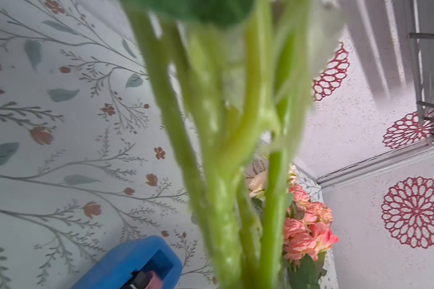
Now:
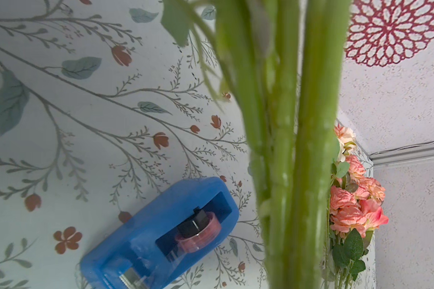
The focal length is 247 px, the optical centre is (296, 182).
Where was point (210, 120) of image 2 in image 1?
[145, 180]
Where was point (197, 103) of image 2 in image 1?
[129, 166]
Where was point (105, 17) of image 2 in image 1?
[20, 102]
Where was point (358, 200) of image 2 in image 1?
[308, 225]
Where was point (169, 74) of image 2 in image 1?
[97, 144]
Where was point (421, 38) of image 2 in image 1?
[334, 79]
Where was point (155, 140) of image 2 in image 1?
[85, 211]
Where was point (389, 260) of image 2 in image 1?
[350, 276]
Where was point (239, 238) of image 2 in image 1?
out of view
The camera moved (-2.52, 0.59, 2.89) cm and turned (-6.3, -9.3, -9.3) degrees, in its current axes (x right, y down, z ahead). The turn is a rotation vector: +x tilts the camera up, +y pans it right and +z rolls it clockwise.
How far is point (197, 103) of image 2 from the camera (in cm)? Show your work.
In image 1: (129, 166)
Lens distortion: small, but non-square pixels can throw off triangulation
Estimated depth ≈ 26.0 cm
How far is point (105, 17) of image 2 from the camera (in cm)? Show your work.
In image 1: (20, 102)
Lens distortion: small, but non-square pixels can throw off triangulation
Estimated depth ≈ 19.9 cm
